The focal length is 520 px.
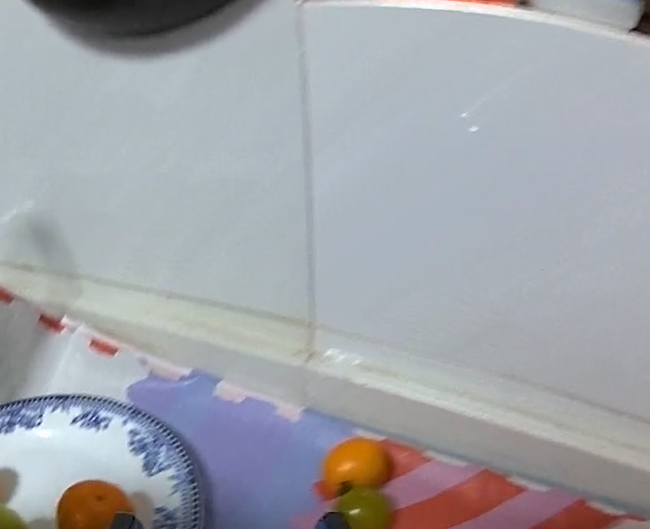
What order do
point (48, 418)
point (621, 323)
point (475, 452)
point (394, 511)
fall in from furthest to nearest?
point (48, 418)
point (475, 452)
point (394, 511)
point (621, 323)

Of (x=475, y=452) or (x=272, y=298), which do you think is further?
(x=272, y=298)

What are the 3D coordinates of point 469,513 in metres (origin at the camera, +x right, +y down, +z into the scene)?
(0.085, 0.130, 0.253)

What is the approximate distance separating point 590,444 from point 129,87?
0.334 m

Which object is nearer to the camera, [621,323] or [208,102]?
[621,323]

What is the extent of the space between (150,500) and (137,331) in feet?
0.464

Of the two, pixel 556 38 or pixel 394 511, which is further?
pixel 394 511

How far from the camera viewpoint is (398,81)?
0.231 metres

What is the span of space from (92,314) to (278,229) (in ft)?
0.587

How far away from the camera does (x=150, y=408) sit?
12.61 inches

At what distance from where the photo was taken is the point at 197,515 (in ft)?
0.766

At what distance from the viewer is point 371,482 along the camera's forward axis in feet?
0.835

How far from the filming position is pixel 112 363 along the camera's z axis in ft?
1.128

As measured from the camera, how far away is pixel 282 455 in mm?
287

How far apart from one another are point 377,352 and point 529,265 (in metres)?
0.106

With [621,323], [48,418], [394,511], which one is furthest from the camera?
[48,418]

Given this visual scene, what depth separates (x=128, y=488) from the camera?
256mm

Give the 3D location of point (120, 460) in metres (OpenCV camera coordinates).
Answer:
(-0.122, 0.115, 0.274)

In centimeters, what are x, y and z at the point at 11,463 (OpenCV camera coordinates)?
(-20.0, 12.1, 26.8)

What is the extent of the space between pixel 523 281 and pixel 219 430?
0.656 feet

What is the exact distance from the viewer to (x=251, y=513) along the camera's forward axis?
0.251 m

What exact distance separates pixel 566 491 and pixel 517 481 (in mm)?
31

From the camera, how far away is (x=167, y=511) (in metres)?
0.238
